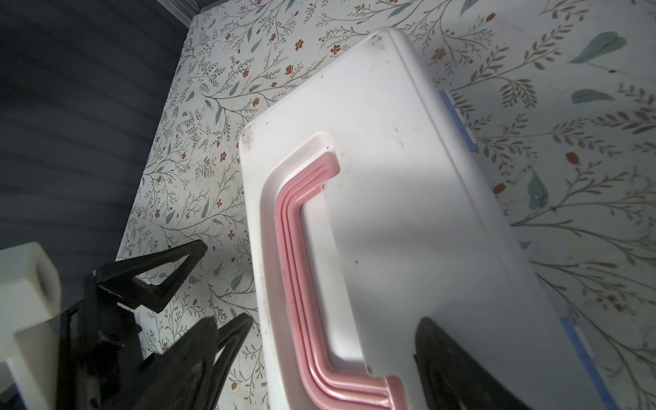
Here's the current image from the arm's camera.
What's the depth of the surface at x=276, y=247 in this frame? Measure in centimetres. 15.1 centimetres.
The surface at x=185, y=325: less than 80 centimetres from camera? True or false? True.
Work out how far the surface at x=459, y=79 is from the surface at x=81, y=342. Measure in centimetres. 37.1 centimetres.
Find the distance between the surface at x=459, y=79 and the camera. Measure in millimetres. 230 millimetres.
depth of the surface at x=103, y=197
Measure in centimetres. 54.1 centimetres.
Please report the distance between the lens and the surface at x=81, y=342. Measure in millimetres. 152 millimetres.
